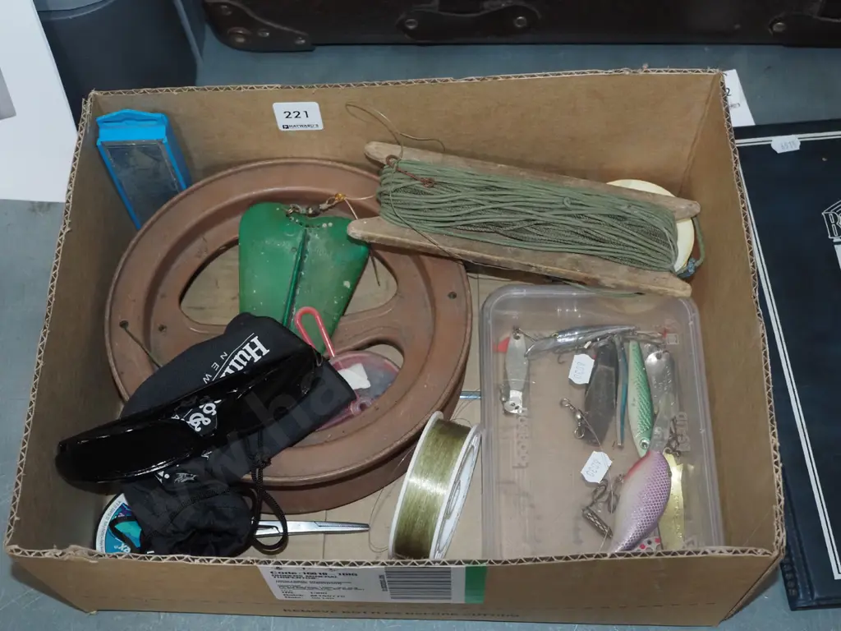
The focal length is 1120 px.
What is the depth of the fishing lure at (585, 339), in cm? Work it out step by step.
Edge pixels: (526, 354), (634, 326)
Physical size ≈ 6.4 cm
Size in the image = √((634 − 526)² + (354 − 326)²) = 112 px
Distance = focal length × physical size / size in the image = 1120 × 6.4 / 112 = 64.0 cm
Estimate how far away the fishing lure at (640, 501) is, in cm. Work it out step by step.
Edge pixels: (655, 450), (624, 551)
Physical size ≈ 5.6 cm
Size in the image = √((655 − 624)² + (551 − 450)²) = 106 px
Distance = focal length × physical size / size in the image = 1120 × 5.6 / 106 = 59.2 cm
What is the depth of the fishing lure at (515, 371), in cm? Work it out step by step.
Edge pixels: (517, 329), (515, 414)
Physical size ≈ 4.9 cm
Size in the image = √((517 − 515)² + (414 − 329)²) = 85 px
Distance = focal length × physical size / size in the image = 1120 × 4.9 / 85 = 64.6 cm
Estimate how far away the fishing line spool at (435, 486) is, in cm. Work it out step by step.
Edge pixels: (455, 421), (412, 559)
Physical size ≈ 7.4 cm
Size in the image = √((455 − 412)² + (559 − 421)²) = 145 px
Distance = focal length × physical size / size in the image = 1120 × 7.4 / 145 = 57.2 cm
